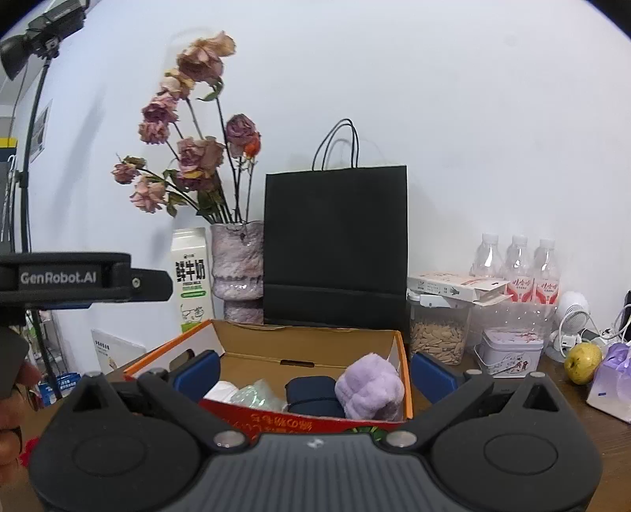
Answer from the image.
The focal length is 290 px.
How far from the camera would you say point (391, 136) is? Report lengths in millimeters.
501 millimeters or so.
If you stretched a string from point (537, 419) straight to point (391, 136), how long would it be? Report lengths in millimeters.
Around 559 millimeters.
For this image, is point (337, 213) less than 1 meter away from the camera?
yes
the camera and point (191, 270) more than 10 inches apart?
yes
